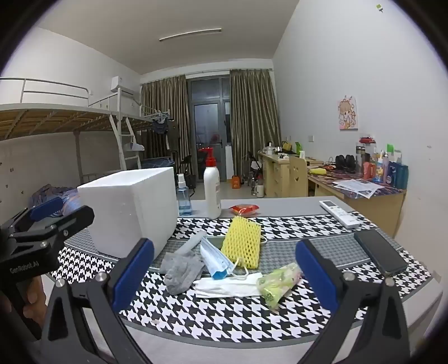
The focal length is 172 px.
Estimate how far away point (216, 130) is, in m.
3.974
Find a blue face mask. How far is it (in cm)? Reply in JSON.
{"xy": [216, 259], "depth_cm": 27.6}
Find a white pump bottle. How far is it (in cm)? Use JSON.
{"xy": [212, 188], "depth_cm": 46.8}
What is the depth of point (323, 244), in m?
0.321
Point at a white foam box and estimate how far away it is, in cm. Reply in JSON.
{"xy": [134, 207], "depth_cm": 25.9}
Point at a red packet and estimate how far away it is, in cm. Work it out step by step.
Position in the image: (244, 208)
Opposite edges: (230, 210), (256, 210)
Span in pixels = 256 − 230 = 26 px
True span ≈ 7.8 cm
Depth = focal length × true span / span in pixels = 172 × 7.8 / 26 = 51.6 cm
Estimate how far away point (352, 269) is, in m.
0.226
